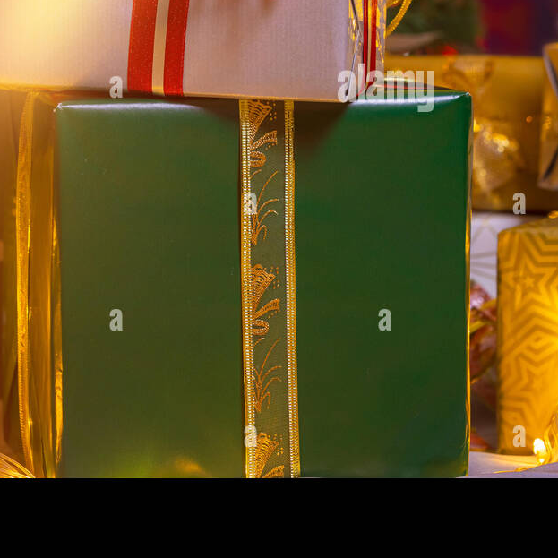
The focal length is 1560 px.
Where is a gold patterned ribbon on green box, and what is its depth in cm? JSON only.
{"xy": [269, 289], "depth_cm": 82.8}
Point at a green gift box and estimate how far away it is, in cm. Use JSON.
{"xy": [242, 287], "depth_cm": 82.6}
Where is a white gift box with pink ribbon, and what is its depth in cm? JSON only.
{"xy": [184, 28], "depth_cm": 80.9}
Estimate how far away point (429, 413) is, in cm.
84.2
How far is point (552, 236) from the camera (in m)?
0.934
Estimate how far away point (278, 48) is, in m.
0.807
